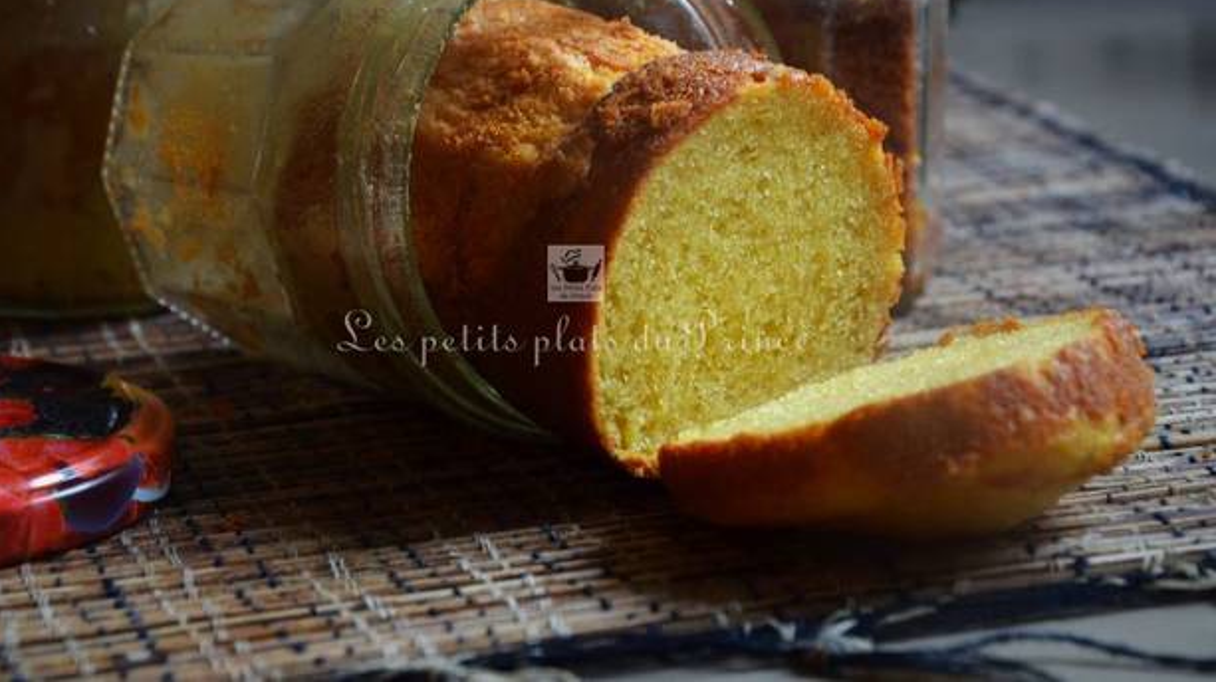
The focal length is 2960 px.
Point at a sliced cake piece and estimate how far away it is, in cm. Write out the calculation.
Pixel: (929, 433)
Edge pixels: (675, 492), (1151, 381)
Apparent size = √((1151 - 675)² + (492 - 381)²) = 489 px
Physical size ≈ 7.0 cm
Depth = focal length · physical size / apparent size = 2960 · 7.0 / 489 = 42.4 cm
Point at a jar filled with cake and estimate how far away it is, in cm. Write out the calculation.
Pixel: (504, 179)
Edge pixels: (118, 108), (897, 250)
Apparent size = √((897 - 118)² + (250 - 108)²) = 792 px
Physical size ≈ 12.5 cm
Depth = focal length · physical size / apparent size = 2960 · 12.5 / 792 = 46.7 cm
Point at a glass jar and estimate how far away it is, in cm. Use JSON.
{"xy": [338, 131], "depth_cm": 46.7}
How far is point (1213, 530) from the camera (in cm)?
43.6
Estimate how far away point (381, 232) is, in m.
0.457
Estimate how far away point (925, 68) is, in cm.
52.9
